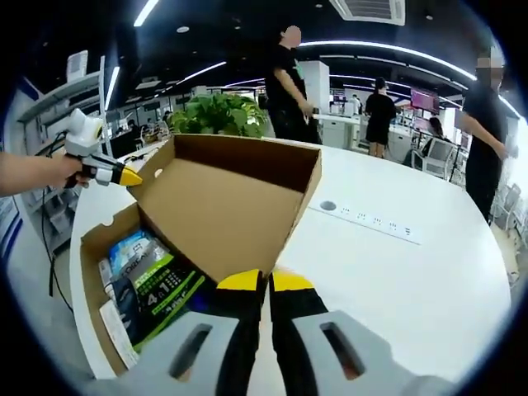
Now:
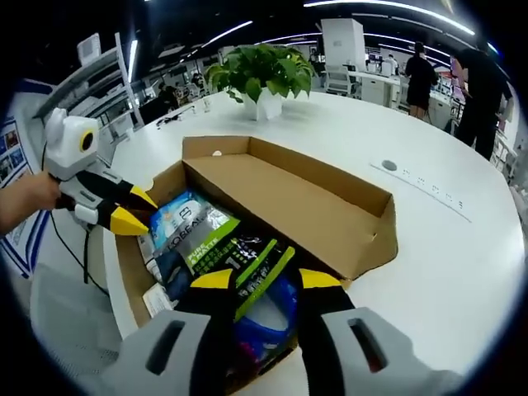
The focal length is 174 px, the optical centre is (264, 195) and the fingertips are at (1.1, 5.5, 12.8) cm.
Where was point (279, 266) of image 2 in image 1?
[193, 289]
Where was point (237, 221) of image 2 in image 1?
[171, 257]
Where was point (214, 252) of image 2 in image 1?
[152, 279]
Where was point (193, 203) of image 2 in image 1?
[144, 240]
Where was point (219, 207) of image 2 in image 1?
[161, 244]
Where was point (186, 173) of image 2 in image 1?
[140, 214]
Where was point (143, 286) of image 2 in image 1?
[100, 303]
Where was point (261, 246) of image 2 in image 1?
[185, 275]
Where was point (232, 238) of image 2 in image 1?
[166, 269]
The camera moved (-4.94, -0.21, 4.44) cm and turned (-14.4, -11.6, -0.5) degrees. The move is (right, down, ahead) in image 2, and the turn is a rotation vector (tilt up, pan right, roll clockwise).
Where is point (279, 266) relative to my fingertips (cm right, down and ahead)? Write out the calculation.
Match in image 1: (193, 289)
Lens distortion: too large to triangulate
Estimated depth ≈ 12.5 cm
Right of the camera ≈ 1.2 cm
Down from the camera ≈ 5.4 cm
Offset = (right, down, depth) - fingertips = (1.2, 5.4, 12.5) - (1.1, 5.5, 12.8) = (0.1, -0.1, -0.3) cm
Between the fingers? yes
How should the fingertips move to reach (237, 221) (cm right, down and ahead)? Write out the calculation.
Match in image 1: (171, 257)
Lens distortion: too large to triangulate
Estimated depth ≈ 18.6 cm
Right of the camera ≈ -3.0 cm
Down from the camera ≈ 2.9 cm
Offset = (right, down, depth) - fingertips = (-3.0, 2.9, 18.6) - (1.1, 5.5, 12.8) = (-4.1, -2.6, 5.8) cm
Between the fingers? no
